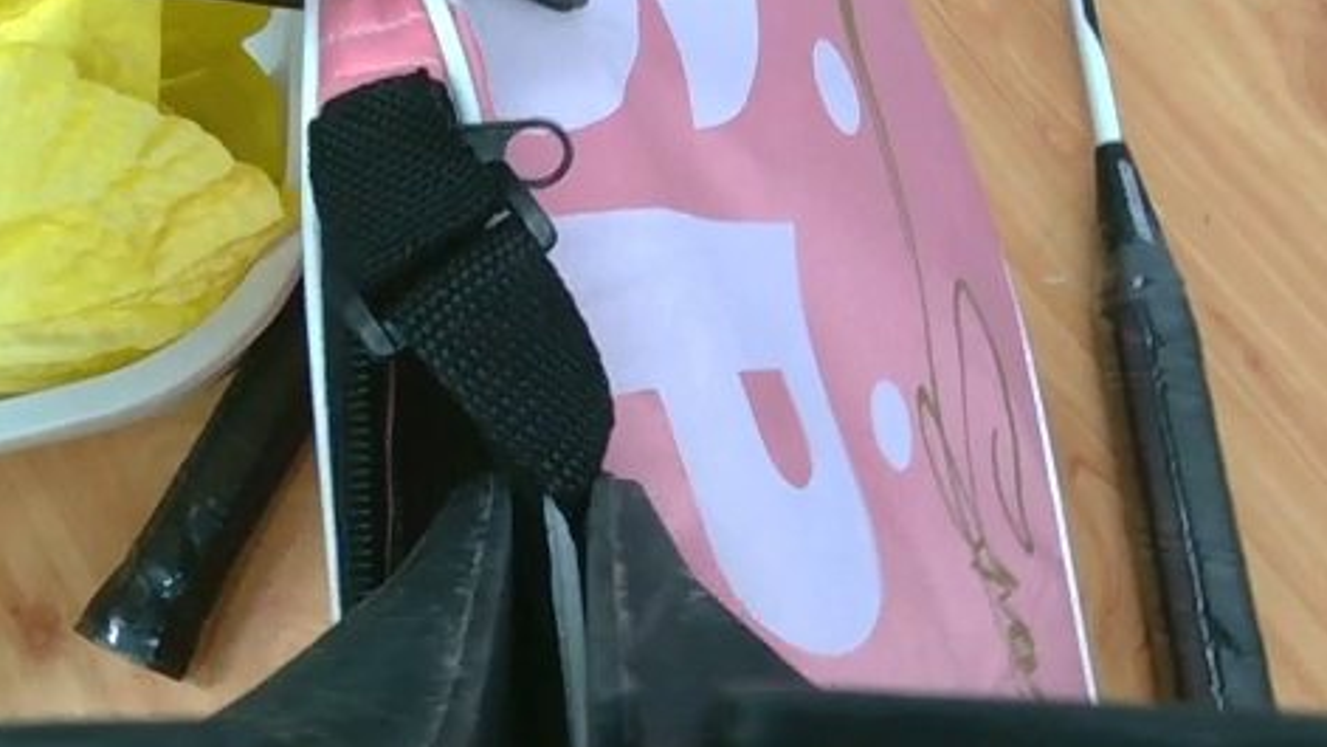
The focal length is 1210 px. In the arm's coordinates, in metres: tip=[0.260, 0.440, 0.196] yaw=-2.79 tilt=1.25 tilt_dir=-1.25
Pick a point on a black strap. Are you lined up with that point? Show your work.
Black strap: at (449, 288)
Spot straight below the gripper: (500, 511)
Gap right in the image ~ -0.006 m
Gap up in the image ~ 0.020 m
Image right, in the arm's axes = (cos(yaw), sin(yaw)) = (cos(-2.79), sin(-2.79)) = (-0.939, -0.344)
Image up, in the arm's axes = (-sin(yaw), cos(yaw)) = (0.344, -0.939)
Move = gap right * image right + gap up * image up = -0.006 * (-0.939, -0.344) + 0.020 * (0.344, -0.939) = (0.013, -0.017) m
New position = tip + move = (0.260, 0.440) + (0.013, -0.017) = (0.273, 0.423) m
Distance to move = sqrt(0.013**2 + (-0.017)**2) = 0.021 m
Lined up (within 0.02 m)? 0.021 >= 0.02, so no
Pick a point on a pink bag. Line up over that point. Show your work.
Pink bag: at (781, 266)
Spot straight below the gripper: (500, 511)
Gap right in the image ~ 0.051 m
Gap up in the image ~ 0.056 m
Image right, in the arm's axes = (cos(yaw), sin(yaw)) = (cos(-2.79), sin(-2.79)) = (-0.939, -0.344)
Image up, in the arm's axes = (-sin(yaw), cos(yaw)) = (0.344, -0.939)
Move = gap right * image right + gap up * image up = 0.051 * (-0.939, -0.344) + 0.056 * (0.344, -0.939) = (-0.029, -0.070) m
New position = tip + move = (0.260, 0.440) + (-0.029, -0.070) = (0.231, 0.370) m
Distance to move = sqrt((-0.029)**2 + (-0.070)**2) = 0.076 m
Lined up before moving (within 0.02 m)? 0.076 >= 0.02, so no
